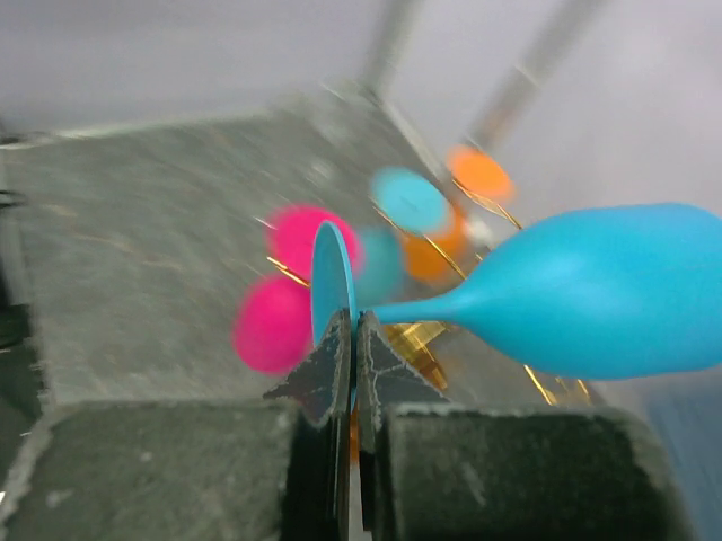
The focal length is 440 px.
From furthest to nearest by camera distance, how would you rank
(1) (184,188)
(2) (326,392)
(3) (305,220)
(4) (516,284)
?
(1) (184,188) → (3) (305,220) → (4) (516,284) → (2) (326,392)

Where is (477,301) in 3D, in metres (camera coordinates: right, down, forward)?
(0.046, 0.012, 0.174)

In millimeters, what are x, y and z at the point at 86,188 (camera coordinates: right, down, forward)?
(-403, -122, 641)

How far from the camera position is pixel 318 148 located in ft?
2.725

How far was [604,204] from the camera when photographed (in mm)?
611

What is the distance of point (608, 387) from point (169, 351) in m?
0.668

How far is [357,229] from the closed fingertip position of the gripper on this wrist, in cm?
60.3

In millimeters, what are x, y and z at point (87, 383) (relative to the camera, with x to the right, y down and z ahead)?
(-314, 129, 501)

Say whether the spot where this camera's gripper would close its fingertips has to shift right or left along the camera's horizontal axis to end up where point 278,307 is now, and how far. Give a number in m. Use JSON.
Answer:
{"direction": "left", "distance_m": 0.080}

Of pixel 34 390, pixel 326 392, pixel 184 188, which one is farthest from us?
pixel 184 188

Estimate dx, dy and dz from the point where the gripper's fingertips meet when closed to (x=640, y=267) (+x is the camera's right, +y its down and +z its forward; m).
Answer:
(0.106, -0.018, 0.014)

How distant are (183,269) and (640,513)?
0.643 meters

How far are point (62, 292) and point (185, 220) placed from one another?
188 millimetres

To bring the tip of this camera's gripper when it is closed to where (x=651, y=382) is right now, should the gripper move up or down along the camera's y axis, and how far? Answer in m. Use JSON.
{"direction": "down", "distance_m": 0.106}

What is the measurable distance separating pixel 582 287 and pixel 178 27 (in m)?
0.809

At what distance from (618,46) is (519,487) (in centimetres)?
66.4

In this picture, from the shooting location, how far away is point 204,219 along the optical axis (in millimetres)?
670

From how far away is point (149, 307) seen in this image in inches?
22.45

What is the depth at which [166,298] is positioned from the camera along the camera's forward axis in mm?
584

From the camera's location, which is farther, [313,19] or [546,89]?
[313,19]

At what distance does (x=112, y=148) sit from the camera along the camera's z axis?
0.695 metres

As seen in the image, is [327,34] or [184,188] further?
[327,34]

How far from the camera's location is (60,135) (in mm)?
680

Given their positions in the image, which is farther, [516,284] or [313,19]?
[313,19]

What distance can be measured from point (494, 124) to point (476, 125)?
0.038 m

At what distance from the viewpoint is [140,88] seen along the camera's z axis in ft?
2.571

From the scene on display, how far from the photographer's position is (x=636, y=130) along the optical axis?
1.805ft
